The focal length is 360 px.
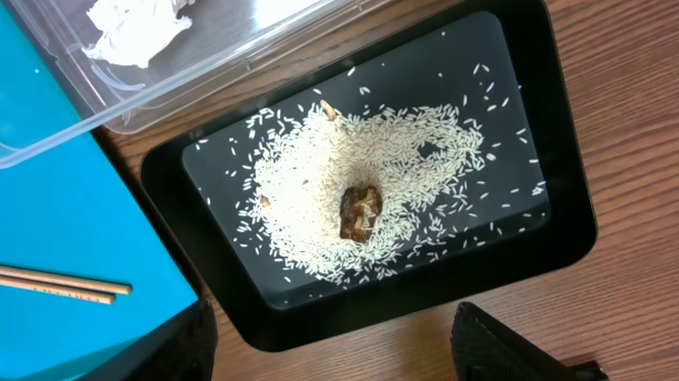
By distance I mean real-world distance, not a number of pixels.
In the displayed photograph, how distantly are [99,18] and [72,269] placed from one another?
0.232 metres

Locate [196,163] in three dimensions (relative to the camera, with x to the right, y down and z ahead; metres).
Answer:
(-0.112, -0.021, 0.278)

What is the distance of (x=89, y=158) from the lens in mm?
283

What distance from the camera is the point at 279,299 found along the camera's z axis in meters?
0.322

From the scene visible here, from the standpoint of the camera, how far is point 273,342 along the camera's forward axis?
302mm

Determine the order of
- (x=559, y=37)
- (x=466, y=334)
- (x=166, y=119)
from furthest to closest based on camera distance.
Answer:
(x=166, y=119), (x=559, y=37), (x=466, y=334)

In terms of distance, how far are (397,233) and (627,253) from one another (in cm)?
18.2

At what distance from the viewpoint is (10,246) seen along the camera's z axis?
1.045 ft

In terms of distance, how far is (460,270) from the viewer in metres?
0.287

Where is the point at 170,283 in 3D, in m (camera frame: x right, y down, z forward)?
(-0.153, 0.085, 0.323)

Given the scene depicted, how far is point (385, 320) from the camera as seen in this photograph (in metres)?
0.282

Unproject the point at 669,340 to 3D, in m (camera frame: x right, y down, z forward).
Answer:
(0.284, 0.129, 0.314)

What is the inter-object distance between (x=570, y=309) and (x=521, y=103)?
0.186 meters

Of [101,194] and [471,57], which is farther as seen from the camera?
[101,194]

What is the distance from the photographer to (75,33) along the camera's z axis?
24.5cm

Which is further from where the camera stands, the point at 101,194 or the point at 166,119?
the point at 101,194

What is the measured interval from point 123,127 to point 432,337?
31.2 centimetres

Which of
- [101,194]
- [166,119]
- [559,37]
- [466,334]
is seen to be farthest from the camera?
[101,194]

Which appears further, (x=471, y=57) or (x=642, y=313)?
(x=642, y=313)

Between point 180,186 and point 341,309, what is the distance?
0.541ft

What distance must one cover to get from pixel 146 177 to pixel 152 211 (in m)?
0.061

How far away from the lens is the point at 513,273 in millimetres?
266

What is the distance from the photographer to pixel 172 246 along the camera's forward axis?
1.001 feet
